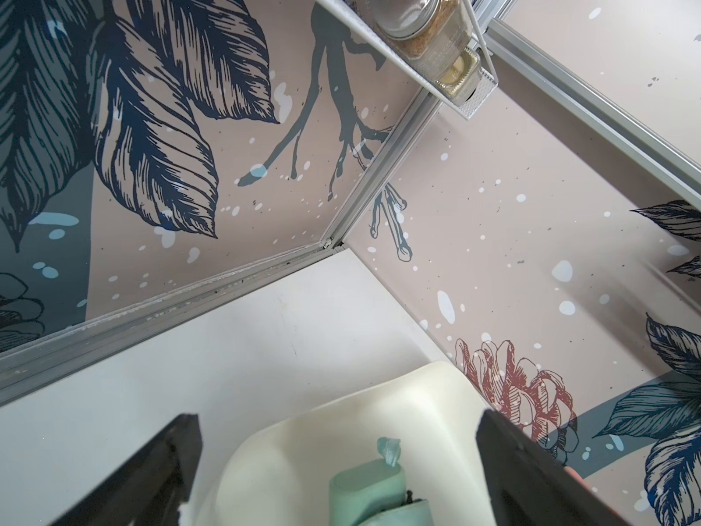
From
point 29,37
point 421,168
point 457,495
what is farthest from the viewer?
point 421,168

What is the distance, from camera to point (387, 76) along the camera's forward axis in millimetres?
414

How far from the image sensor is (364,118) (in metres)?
0.448

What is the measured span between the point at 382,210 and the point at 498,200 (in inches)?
8.68

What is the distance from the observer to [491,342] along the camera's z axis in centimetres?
59.2

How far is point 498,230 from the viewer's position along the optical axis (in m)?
0.544

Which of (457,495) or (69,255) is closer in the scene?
(69,255)

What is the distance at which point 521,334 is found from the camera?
566 mm

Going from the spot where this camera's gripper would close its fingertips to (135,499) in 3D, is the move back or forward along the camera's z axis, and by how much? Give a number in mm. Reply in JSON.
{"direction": "back", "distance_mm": 31}

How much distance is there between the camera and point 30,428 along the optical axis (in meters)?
0.210

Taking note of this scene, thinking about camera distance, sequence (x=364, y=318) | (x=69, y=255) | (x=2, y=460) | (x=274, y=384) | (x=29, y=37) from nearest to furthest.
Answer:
(x=29, y=37), (x=2, y=460), (x=69, y=255), (x=274, y=384), (x=364, y=318)

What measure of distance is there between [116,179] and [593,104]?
21.98 inches

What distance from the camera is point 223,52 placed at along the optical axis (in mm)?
228

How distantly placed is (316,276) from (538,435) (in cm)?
51.5

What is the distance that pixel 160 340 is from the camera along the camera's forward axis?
300 millimetres

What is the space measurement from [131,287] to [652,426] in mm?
799

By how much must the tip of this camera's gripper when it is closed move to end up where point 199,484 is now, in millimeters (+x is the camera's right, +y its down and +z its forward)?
(-124, 126, 151)

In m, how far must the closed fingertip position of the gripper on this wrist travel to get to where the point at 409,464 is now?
0.345

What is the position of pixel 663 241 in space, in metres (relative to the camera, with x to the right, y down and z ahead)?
(0.456, -0.030, 0.447)

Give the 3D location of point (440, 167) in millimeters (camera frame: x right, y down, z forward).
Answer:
(169, -170, 565)

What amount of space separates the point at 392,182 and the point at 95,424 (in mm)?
557

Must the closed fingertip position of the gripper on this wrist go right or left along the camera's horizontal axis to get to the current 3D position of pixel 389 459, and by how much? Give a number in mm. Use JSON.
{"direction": "right", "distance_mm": 28}

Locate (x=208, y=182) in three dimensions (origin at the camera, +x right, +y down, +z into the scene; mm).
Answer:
(-153, -82, 311)

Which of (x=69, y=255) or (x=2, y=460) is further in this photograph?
(x=69, y=255)

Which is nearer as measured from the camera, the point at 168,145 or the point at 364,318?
the point at 168,145

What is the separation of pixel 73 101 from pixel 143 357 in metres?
0.211

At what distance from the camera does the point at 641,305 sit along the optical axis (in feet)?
1.562
